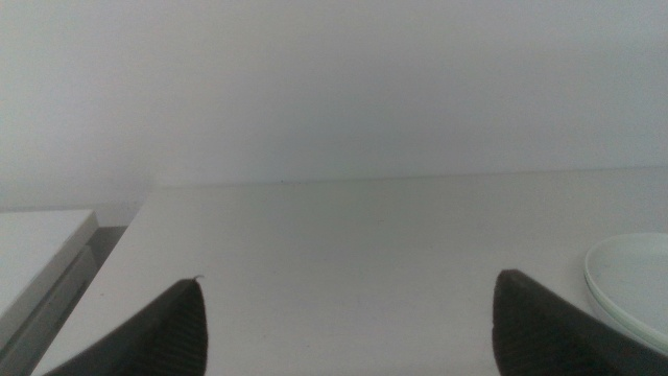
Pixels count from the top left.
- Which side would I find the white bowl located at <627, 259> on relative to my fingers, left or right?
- My answer: right.
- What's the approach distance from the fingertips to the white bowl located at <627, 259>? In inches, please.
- 11.8 in in the pointing direction.
